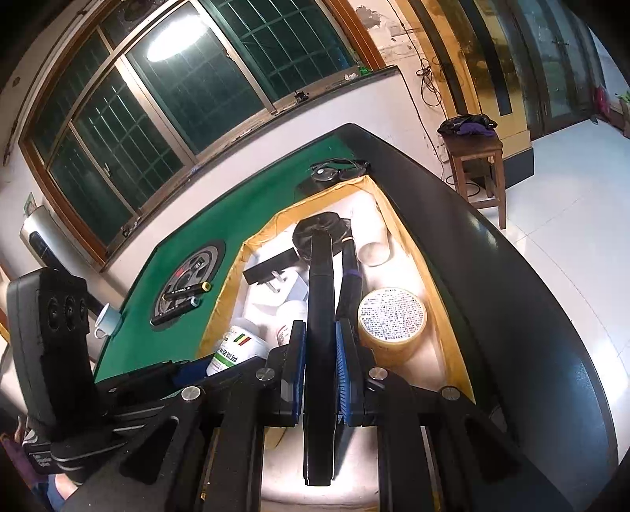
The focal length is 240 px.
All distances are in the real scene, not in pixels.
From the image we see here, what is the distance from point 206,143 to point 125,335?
132.4 cm

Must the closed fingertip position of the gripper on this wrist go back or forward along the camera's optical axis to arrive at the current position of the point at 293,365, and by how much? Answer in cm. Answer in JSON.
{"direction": "back", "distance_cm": 4.4}

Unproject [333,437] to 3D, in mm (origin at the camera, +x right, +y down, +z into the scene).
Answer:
(7, 74, 85)

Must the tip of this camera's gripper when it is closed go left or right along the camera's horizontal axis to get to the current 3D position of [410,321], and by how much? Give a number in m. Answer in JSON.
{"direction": "right", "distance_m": 0.051}

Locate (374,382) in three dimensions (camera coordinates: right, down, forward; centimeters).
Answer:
(2.1, 4.1, 7.7)

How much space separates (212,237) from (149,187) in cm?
144.8

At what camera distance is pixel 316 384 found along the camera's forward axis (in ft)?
0.33

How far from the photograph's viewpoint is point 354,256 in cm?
21.6

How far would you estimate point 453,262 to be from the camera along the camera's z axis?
7.12 inches

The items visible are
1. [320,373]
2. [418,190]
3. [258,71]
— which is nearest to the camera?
[320,373]

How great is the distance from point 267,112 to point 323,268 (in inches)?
56.85

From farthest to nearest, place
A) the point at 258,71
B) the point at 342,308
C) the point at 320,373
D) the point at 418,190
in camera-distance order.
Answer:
1. the point at 258,71
2. the point at 418,190
3. the point at 342,308
4. the point at 320,373

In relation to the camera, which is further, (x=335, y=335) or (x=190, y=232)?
(x=190, y=232)

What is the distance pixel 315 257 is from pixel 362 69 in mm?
1478

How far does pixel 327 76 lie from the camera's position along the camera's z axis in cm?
109.2

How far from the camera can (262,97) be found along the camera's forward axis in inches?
44.38

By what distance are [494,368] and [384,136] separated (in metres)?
1.47

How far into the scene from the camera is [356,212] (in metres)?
0.24

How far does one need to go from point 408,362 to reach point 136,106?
6.360 ft

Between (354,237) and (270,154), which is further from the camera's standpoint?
(270,154)

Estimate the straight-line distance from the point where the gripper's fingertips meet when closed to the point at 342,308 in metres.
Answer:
0.04

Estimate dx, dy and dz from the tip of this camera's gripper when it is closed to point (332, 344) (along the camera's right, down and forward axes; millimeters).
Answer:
(7, 1, -17)

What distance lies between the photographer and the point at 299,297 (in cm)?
21.7

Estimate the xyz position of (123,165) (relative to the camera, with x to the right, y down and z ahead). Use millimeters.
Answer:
(-1456, -762, 1271)

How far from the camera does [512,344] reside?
112 millimetres

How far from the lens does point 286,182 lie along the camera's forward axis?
1.717ft

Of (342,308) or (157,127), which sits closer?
(342,308)
